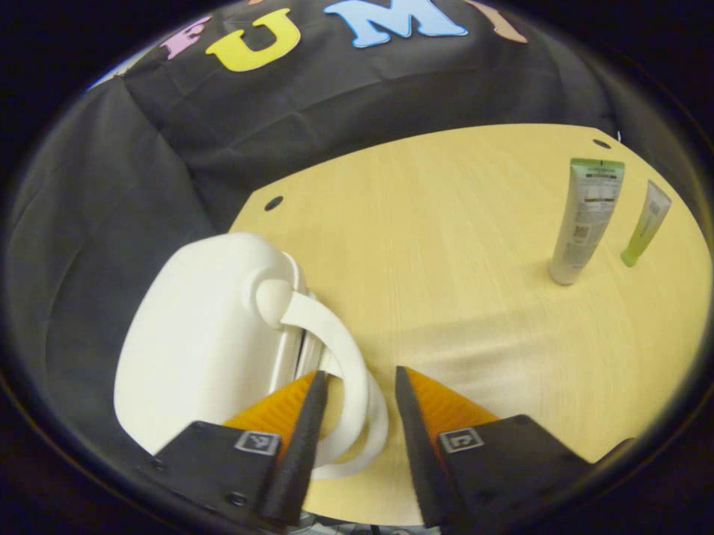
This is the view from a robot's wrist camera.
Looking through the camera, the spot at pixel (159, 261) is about 0.726 m away.
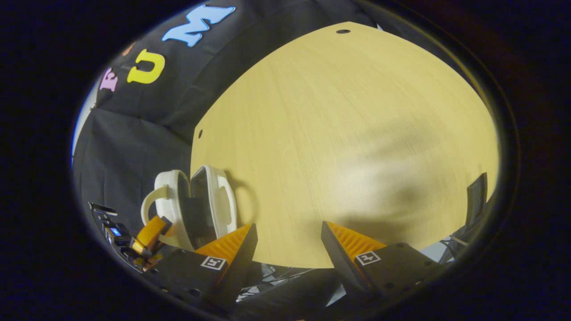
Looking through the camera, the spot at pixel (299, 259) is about 0.237 m away.
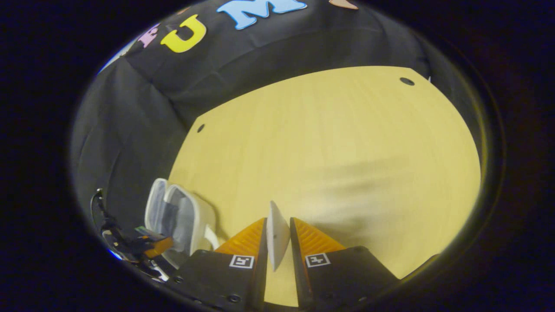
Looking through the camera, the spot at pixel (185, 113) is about 0.831 m away.
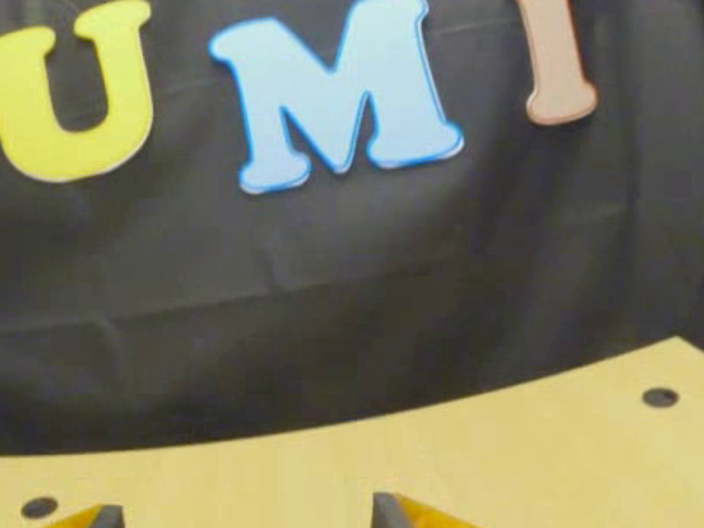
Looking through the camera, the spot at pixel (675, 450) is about 0.578 m away.
